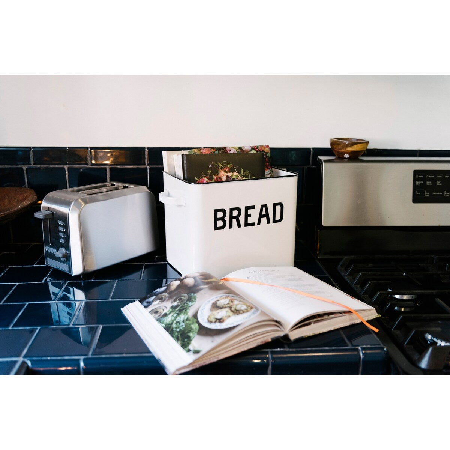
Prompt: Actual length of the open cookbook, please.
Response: 1.4 ft.

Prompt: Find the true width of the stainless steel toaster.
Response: 0.6 ft.

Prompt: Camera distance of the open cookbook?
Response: 3.7 ft.

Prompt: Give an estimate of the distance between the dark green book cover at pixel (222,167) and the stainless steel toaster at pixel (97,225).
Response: 1.0 ft.

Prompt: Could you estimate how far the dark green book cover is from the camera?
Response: 4.6 ft.

